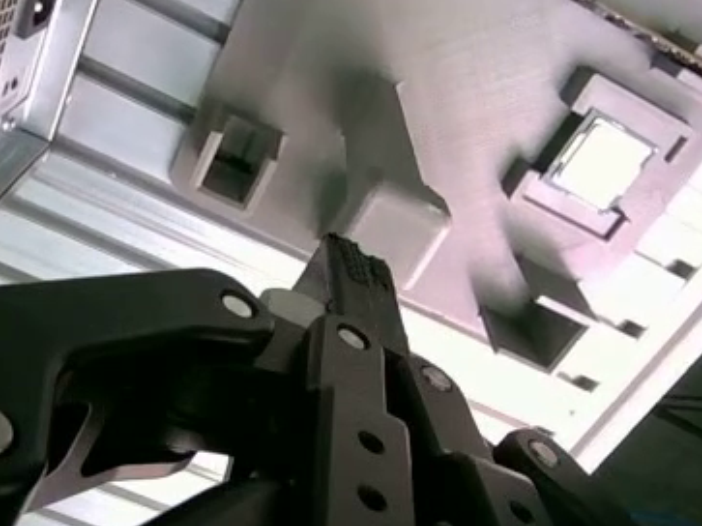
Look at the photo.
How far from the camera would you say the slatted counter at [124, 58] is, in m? 0.347 m
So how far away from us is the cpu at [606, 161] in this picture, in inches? 14.0 in
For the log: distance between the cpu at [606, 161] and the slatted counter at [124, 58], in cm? 22.1 cm
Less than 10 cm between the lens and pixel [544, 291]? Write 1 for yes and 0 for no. 0
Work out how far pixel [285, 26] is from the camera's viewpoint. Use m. 0.339 m
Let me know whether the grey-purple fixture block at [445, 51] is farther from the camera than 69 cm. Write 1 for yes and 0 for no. 0
